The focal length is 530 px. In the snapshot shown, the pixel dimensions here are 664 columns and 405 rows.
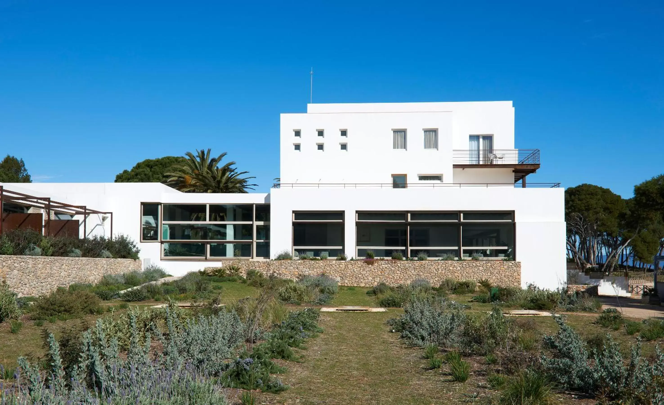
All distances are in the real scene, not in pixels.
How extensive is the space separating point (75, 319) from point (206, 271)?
1349 centimetres

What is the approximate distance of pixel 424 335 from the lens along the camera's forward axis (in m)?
9.61

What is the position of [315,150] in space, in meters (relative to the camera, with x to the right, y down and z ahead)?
(-0.91, -2.95, 30.19)

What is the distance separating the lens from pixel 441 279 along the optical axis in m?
24.3

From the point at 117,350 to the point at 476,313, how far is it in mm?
9206

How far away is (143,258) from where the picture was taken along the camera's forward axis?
26.0 m

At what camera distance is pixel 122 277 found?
20.5 metres

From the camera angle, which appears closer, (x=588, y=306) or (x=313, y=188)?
(x=588, y=306)

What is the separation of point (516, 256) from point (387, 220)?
249 inches

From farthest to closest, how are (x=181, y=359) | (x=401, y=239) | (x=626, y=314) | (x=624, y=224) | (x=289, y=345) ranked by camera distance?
(x=624, y=224) > (x=401, y=239) > (x=626, y=314) > (x=289, y=345) > (x=181, y=359)

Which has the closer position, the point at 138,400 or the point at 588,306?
the point at 138,400

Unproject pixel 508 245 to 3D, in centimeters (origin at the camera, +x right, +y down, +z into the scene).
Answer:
(855, 206, 2584)

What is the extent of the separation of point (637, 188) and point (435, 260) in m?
20.5

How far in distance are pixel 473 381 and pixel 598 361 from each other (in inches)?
58.4

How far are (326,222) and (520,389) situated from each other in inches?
816

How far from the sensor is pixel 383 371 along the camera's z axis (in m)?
7.58

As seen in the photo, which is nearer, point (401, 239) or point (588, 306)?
point (588, 306)

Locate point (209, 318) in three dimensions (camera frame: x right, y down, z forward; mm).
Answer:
(-1996, 1892, 8719)

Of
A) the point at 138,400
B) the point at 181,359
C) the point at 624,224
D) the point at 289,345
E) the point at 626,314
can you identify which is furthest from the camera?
the point at 624,224

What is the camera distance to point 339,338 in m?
10.2

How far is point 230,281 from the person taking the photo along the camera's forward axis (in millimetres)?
22797

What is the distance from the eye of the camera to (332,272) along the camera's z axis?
2462cm

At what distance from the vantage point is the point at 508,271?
80.2ft
